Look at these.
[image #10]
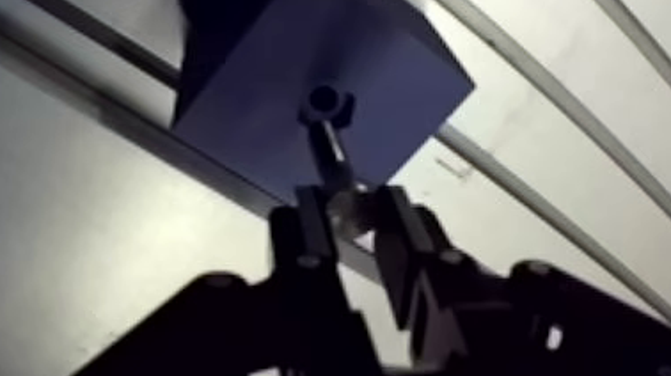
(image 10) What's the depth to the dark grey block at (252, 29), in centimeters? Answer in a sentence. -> The dark grey block at (252, 29) has a depth from the camera of 20.4 cm.
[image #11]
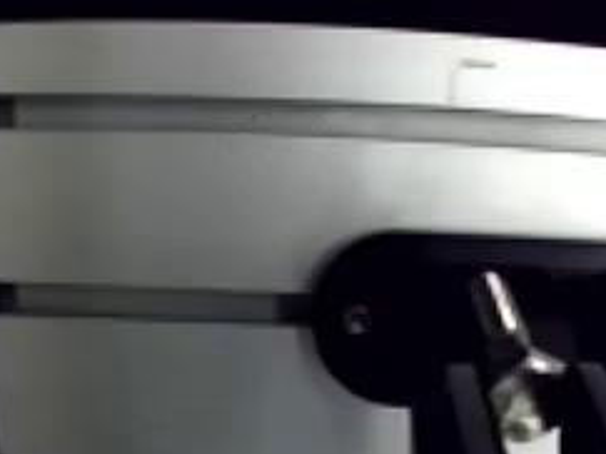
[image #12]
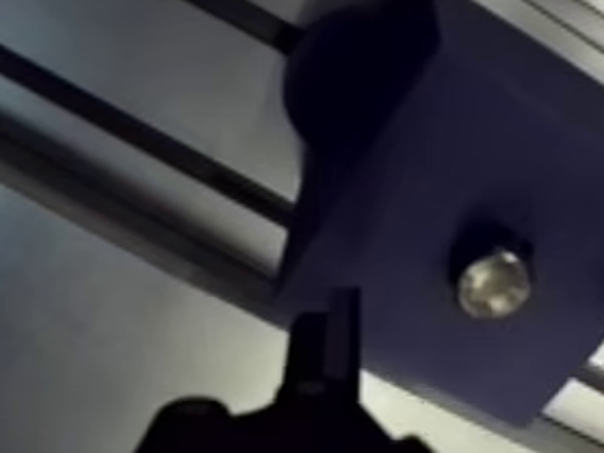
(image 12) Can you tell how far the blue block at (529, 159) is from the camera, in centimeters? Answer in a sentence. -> The z-distance from the camera to the blue block at (529, 159) is 16.9 cm.
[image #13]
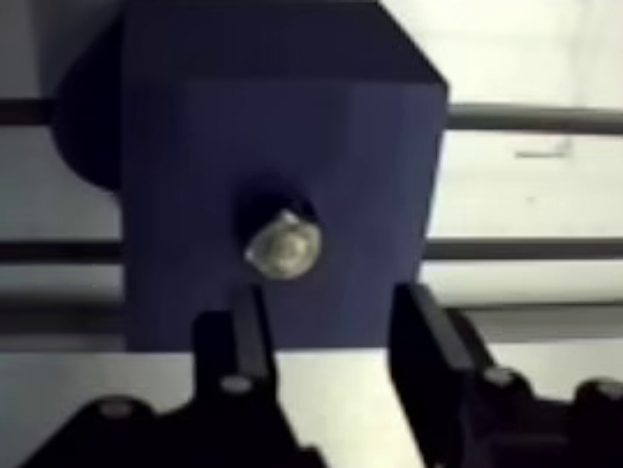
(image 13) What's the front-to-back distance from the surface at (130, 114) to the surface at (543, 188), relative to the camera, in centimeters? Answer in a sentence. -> With the surface at (130, 114) set to zero depth, the surface at (543, 188) sits at 11.1 cm.
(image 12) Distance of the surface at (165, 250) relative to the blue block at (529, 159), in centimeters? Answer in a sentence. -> The straight-line distance between the blue block at (529, 159) and the surface at (165, 250) is 13.4 cm.
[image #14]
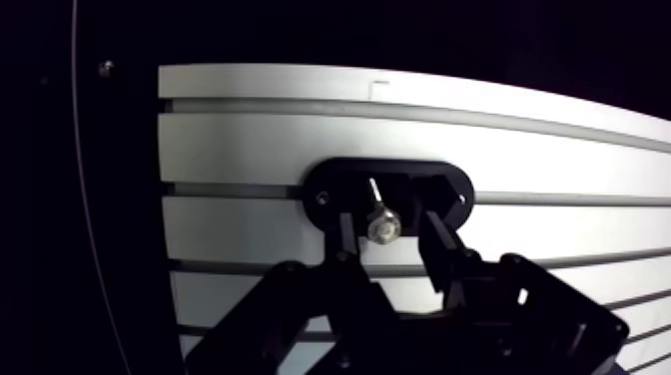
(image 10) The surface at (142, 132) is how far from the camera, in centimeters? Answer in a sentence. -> From the lens, the surface at (142, 132) is about 29.1 cm away.
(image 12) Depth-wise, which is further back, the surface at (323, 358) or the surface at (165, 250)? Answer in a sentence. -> Of the surface at (323, 358) and the surface at (165, 250), the more distant from the viewpoint is the surface at (165, 250).
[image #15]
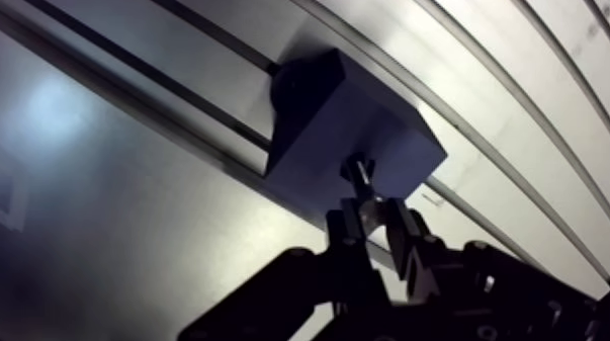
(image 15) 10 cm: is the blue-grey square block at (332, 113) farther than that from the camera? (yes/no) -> Yes
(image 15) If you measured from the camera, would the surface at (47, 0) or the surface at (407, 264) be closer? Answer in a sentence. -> Between the surface at (47, 0) and the surface at (407, 264), the one closer to the camera is the surface at (407, 264).
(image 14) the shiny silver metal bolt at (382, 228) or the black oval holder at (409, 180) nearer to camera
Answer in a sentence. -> Comparing how far the shiny silver metal bolt at (382, 228) and the black oval holder at (409, 180) are from the camera, the nearer is the shiny silver metal bolt.
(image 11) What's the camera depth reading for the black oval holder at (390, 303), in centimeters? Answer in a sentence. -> The black oval holder at (390, 303) has a depth from the camera of 24.1 cm.
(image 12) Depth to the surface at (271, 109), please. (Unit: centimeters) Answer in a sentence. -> The camera sees the surface at (271, 109) at a depth of 24.4 cm.
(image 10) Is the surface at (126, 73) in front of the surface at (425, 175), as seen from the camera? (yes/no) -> Yes
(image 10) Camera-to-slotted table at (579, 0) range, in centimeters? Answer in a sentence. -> The slotted table at (579, 0) is at a depth of 28.9 cm.
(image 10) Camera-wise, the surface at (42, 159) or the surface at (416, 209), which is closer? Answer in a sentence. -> Looking at the surface at (42, 159) and the surface at (416, 209), what sits nearer the lens is the surface at (416, 209).
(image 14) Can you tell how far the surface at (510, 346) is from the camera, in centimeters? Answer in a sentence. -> The distance between the lens and the surface at (510, 346) is 7.9 cm.
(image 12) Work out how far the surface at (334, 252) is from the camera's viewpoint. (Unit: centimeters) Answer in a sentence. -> From the lens, the surface at (334, 252) is about 18.4 cm away.
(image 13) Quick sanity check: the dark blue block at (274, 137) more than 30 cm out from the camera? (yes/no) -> No
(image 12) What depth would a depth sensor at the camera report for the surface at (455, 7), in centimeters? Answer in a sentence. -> The distance between the lens and the surface at (455, 7) is 19.9 cm.
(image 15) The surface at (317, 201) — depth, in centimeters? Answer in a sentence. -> In camera coordinates, the surface at (317, 201) has a depth of 21.8 cm.
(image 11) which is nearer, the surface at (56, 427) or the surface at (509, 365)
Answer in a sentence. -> Out of the surface at (56, 427) and the surface at (509, 365), closest to the camera is the surface at (509, 365).
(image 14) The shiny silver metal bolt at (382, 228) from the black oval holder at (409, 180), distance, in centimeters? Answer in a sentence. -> The 3D distance between the shiny silver metal bolt at (382, 228) and the black oval holder at (409, 180) comes to 5.1 cm.
